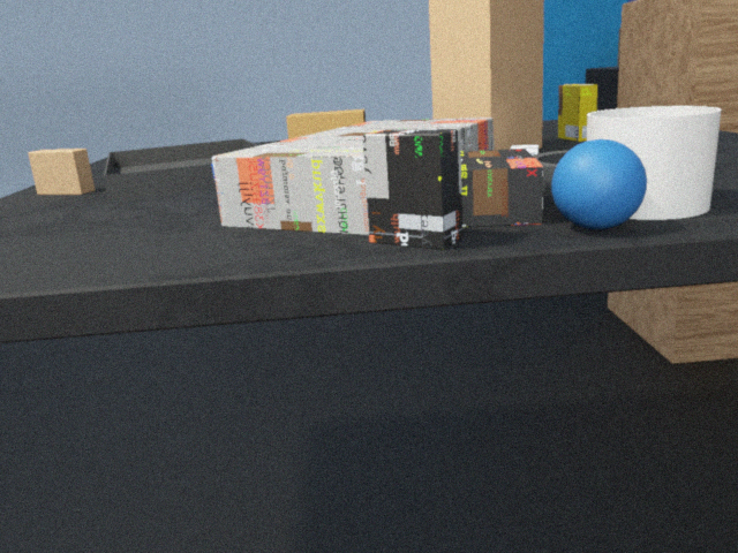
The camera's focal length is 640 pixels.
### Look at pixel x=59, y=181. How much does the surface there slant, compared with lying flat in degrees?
90°

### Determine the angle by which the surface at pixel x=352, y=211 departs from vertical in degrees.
0°

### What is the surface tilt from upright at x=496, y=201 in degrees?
0°

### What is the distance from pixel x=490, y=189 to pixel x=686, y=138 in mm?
126 millimeters

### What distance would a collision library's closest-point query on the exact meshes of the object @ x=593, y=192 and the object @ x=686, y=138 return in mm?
5 millimeters

